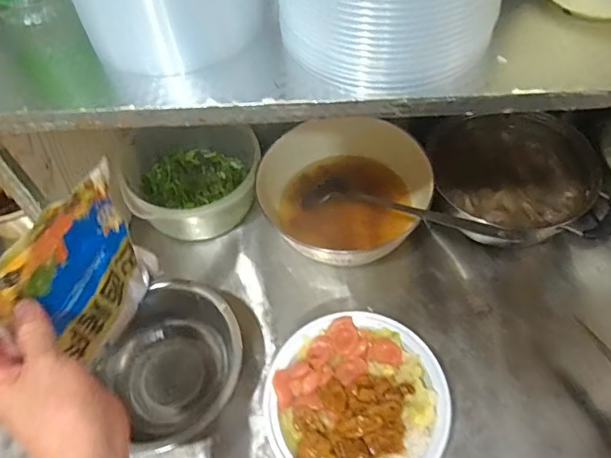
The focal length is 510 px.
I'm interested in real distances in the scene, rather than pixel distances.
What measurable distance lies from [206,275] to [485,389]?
34.5 cm

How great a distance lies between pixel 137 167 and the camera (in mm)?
668

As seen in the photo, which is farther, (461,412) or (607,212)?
(607,212)

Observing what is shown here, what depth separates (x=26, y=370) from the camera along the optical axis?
1.048 ft

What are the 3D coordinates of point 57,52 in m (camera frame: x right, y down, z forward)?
(-0.232, -0.166, 0.482)

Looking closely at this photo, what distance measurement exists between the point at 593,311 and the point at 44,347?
53.5 centimetres

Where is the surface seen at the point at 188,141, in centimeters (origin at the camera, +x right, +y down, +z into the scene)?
(-15.9, -12.0, 69.9)

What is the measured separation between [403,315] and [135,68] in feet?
1.229

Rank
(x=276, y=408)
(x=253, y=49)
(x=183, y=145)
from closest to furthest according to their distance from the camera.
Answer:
(x=253, y=49)
(x=276, y=408)
(x=183, y=145)

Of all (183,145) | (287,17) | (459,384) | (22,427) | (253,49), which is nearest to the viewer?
(22,427)

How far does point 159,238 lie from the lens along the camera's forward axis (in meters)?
0.650

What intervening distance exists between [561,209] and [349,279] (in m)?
0.269

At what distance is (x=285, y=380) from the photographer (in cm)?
49.6

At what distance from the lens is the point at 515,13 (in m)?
0.432

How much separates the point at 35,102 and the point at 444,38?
0.386 metres

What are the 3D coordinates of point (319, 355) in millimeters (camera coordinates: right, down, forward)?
(14, 121, 503)

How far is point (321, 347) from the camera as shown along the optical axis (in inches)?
19.92

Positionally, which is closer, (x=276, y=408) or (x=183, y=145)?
(x=276, y=408)

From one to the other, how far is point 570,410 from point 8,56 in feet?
2.080

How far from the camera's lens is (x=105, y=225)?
399mm

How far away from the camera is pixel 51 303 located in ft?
1.205

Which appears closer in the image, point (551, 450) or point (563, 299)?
point (551, 450)

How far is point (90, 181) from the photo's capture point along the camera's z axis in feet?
1.224
